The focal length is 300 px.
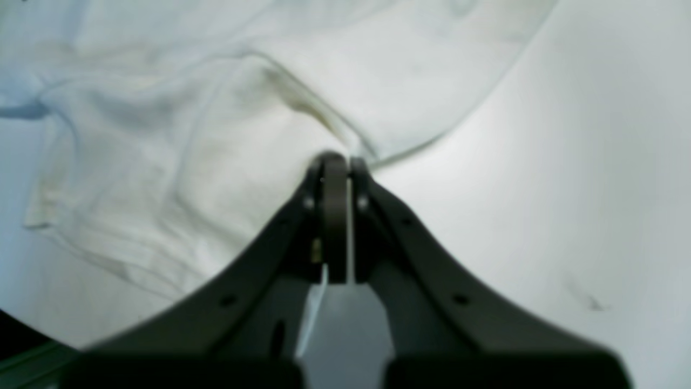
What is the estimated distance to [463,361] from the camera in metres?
0.038

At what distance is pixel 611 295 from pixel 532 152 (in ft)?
0.238

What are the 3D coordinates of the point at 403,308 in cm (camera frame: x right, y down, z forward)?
(1.4, 2.9, 7.5)

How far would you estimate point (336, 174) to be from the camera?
10.1cm

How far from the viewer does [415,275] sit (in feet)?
0.215

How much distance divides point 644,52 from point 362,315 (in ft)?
0.547

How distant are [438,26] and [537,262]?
0.363ft

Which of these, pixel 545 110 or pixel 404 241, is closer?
pixel 404 241

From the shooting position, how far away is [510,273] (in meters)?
0.133

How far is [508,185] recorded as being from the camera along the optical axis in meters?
0.131

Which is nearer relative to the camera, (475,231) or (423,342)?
(423,342)

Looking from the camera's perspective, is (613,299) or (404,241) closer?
(404,241)

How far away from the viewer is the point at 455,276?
6.4 cm

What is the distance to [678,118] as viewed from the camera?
0.120 m

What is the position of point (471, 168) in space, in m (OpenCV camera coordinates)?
(0.056, -0.012, 0.133)

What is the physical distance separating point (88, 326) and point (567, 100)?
0.264 m

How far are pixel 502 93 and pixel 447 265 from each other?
0.320 feet

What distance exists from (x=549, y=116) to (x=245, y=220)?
5.47 inches

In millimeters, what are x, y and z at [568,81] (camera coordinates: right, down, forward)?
(94, -48, 125)

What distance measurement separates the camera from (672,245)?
12.4 centimetres

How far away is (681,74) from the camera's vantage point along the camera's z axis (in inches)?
4.63
